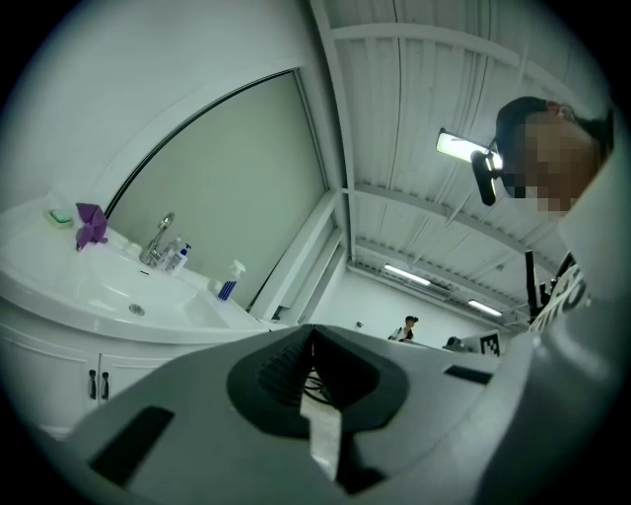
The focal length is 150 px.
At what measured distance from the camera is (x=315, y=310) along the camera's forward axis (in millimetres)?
3142

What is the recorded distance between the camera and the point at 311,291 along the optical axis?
2.524 metres

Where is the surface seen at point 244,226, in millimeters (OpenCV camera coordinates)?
(-562, -215, 1142)

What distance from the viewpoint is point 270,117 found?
0.902m

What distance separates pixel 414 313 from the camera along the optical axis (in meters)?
3.657

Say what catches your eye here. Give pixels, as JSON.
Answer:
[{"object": "white worktop", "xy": [48, 261]}, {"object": "cabinet door handles", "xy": [106, 389]}, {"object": "faucet", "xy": [157, 241]}]

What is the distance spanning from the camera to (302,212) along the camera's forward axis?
5.920 ft

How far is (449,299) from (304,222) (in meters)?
4.479

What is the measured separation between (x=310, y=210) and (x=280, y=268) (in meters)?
0.857

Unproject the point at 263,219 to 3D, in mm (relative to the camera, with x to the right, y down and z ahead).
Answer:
(-450, -305, 1308)

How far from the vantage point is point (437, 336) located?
3227 mm

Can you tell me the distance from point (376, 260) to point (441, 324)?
2.856 metres

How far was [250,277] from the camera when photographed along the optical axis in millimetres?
1429

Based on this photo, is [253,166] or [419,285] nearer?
[253,166]

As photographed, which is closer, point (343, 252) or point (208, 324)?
point (208, 324)

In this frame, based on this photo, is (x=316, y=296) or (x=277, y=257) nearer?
(x=277, y=257)

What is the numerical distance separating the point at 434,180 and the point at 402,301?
3542 mm

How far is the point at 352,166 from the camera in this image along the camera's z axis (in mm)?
1691
